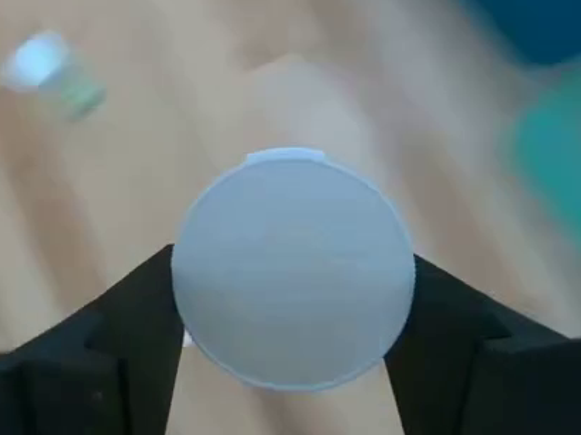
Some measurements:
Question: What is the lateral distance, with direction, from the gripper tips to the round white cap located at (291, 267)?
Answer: Right 0.1 cm.

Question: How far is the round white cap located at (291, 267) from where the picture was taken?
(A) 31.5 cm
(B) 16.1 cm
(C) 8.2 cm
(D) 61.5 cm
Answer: C

